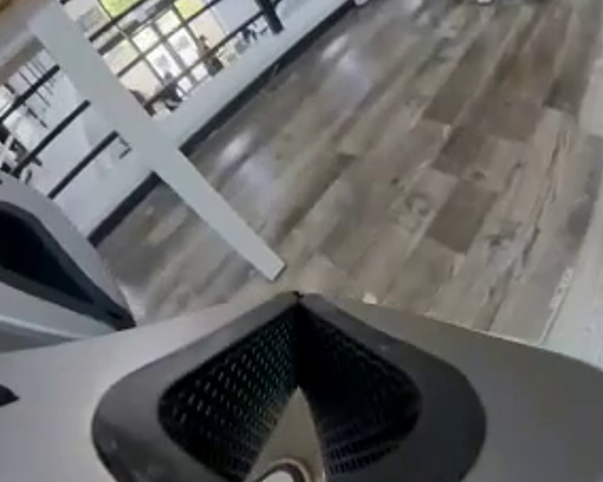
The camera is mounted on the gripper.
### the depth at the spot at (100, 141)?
1130 mm.

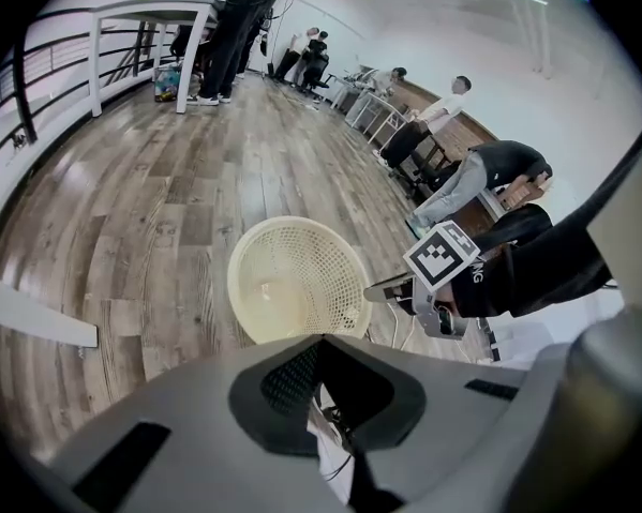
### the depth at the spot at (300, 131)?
1272 mm.

